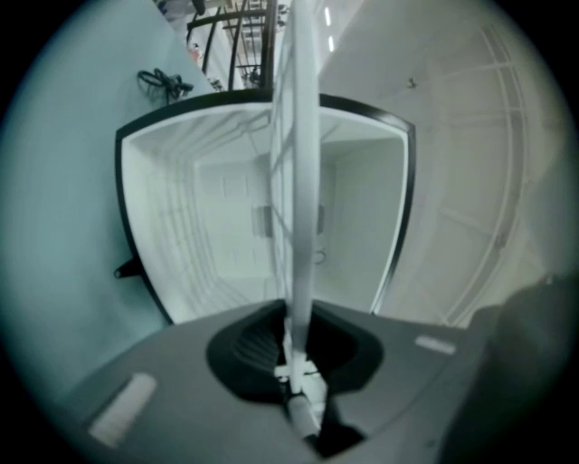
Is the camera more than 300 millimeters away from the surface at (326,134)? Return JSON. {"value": false}
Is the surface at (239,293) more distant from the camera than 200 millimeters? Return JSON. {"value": true}
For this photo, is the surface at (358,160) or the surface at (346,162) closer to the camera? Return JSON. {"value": "surface at (358,160)"}
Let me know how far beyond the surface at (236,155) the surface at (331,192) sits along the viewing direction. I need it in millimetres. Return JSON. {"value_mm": 94}
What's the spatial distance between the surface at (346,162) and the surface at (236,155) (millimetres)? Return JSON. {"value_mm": 246}
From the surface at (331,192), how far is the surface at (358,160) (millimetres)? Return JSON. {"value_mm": 122}
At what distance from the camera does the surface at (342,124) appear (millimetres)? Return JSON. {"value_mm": 144}
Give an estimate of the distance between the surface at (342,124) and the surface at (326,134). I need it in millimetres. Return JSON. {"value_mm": 39}
